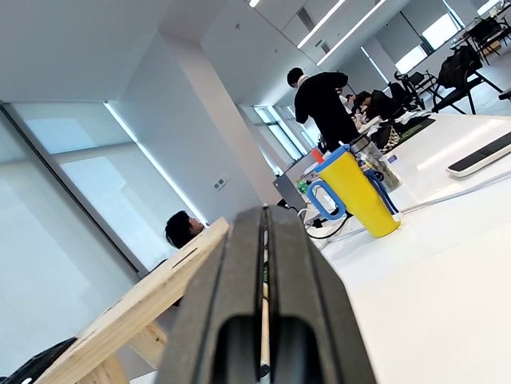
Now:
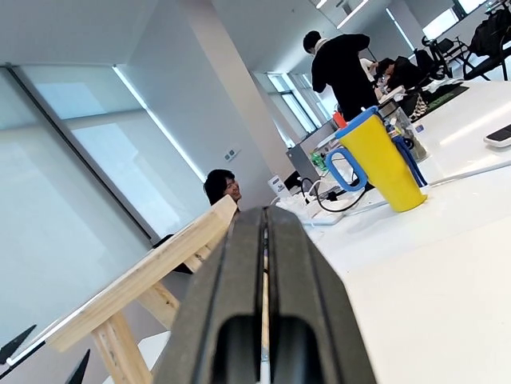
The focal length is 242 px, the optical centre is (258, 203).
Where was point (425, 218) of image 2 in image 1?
[399, 243]
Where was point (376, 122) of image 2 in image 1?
[349, 157]
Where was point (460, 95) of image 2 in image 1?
[428, 127]
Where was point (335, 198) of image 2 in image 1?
[320, 225]
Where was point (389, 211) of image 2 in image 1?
[368, 237]
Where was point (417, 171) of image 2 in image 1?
[389, 200]
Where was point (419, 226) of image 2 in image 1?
[394, 252]
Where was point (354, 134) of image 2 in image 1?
[330, 169]
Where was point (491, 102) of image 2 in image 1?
[455, 133]
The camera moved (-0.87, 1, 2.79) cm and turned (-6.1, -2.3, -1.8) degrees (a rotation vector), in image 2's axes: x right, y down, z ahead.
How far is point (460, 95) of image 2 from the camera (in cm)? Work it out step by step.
Match in image 1: (428, 127)
Lens distortion: small
With the camera's turn undone = (428, 127) rotated by (6.1, 2.3, 1.8) degrees = (453, 101)
Disparity in x = 453 - 460 = -7 px, too small to triangulate
Depth by eye ~ 93.7 cm
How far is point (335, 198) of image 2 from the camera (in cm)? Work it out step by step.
Match in image 1: (320, 225)
Lens distortion: small
With the camera's turn undone = (320, 225) rotated by (6.1, 2.3, 1.8) degrees = (330, 201)
Disparity in x = 330 - 335 = -5 px, too small to triangulate
Depth by eye ~ 77.1 cm
